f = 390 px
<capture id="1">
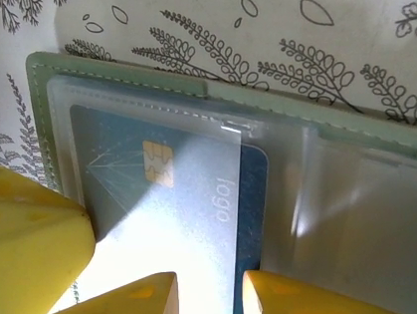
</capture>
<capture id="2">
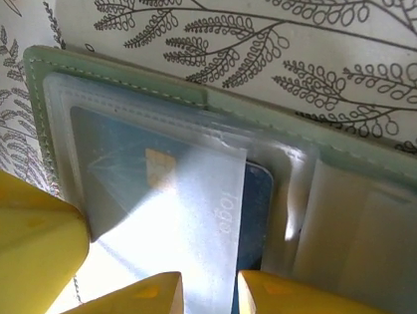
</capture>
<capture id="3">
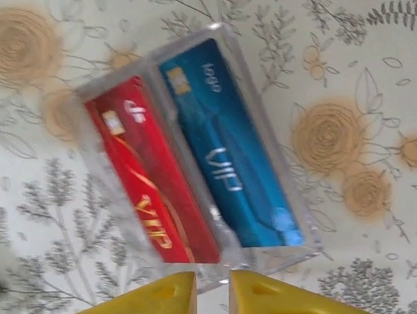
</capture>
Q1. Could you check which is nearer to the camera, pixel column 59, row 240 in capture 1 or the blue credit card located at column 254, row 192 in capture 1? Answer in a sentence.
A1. The nearer one is the blue credit card located at column 254, row 192 in capture 1.

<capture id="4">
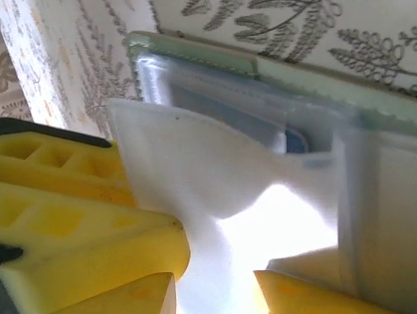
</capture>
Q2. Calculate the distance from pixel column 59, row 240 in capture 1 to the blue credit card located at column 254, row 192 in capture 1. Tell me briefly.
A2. Just about 5.6 centimetres.

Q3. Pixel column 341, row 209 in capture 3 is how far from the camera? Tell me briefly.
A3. About 23.1 centimetres.

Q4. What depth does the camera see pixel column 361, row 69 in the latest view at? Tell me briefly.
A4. 6.1 centimetres from the camera.

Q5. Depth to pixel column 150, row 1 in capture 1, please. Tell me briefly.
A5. Depth: 8.6 centimetres.

